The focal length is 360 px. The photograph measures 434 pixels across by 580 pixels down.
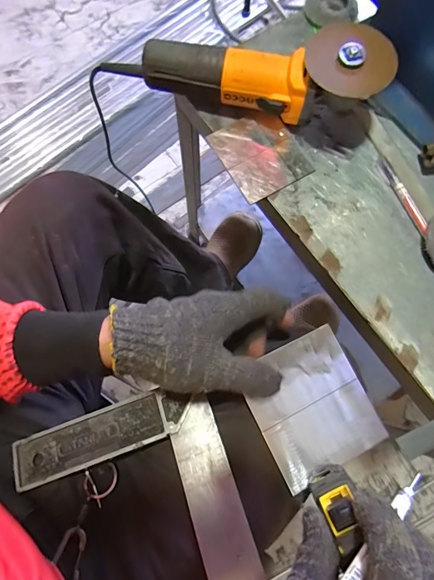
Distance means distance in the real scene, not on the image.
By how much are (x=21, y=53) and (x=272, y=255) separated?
3.397ft

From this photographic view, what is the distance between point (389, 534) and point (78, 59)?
1.386 meters

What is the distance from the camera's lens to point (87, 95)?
1.083 m

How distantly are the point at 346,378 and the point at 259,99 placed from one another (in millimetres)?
338

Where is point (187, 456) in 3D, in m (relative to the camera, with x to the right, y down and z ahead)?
(-0.026, 0.150, 0.324)

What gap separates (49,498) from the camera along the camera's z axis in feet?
1.076

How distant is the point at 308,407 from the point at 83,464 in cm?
21.1

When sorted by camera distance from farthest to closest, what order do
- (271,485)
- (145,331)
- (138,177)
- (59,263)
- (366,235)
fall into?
(138,177) → (366,235) → (59,263) → (271,485) → (145,331)

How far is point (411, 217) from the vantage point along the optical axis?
44.4cm

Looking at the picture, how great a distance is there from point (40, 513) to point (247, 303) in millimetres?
263

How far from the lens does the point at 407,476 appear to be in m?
0.862

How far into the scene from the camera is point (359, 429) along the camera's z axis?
0.317 metres

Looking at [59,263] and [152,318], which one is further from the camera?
[59,263]

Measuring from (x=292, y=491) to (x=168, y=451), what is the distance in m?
0.119

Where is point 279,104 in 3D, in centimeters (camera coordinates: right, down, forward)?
(7.7, -22.5, 43.7)

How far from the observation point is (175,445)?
0.329 meters

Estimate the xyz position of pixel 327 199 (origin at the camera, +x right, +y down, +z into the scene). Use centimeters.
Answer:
(13.9, -11.4, 45.3)

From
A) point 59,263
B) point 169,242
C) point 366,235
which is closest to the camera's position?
point 59,263

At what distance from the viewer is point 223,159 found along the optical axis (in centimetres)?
45.8

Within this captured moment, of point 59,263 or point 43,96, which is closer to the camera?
point 59,263

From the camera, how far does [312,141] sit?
0.471 metres

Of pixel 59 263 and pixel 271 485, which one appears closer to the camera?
pixel 271 485

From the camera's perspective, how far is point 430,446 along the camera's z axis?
37.7 centimetres
